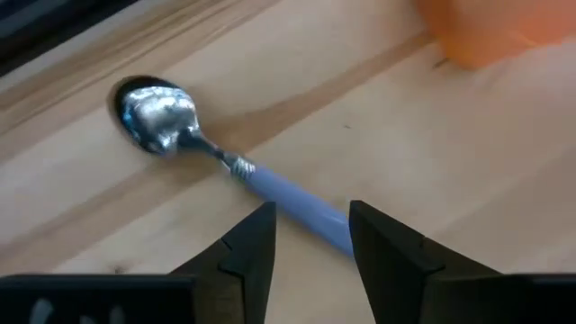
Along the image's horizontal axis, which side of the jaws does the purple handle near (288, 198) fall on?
Left.
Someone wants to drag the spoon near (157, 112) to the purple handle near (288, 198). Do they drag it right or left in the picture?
Right.
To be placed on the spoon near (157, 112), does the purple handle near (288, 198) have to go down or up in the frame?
Up.
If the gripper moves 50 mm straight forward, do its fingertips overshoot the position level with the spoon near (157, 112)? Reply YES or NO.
YES.
